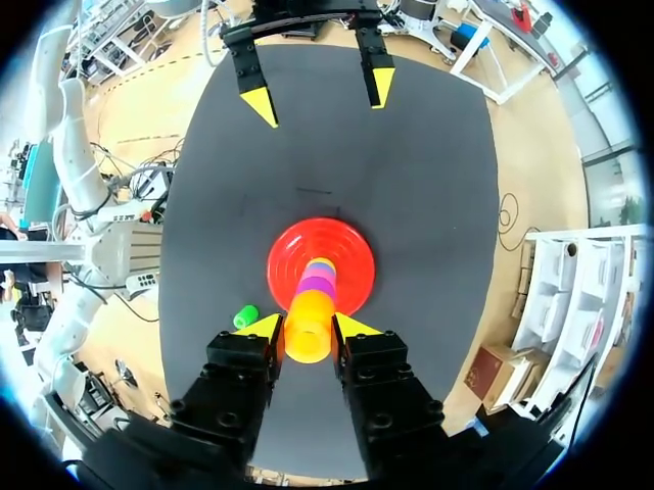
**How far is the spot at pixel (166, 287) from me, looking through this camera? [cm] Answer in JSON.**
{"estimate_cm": 37.7}

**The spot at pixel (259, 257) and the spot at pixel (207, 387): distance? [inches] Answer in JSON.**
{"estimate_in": 12.1}

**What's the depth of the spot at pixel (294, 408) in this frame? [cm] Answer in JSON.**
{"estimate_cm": 35.2}

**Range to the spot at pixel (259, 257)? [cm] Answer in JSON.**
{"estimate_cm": 35.8}

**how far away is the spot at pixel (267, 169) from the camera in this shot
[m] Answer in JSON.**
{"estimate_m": 0.358}

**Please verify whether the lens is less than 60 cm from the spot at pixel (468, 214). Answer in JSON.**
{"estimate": true}

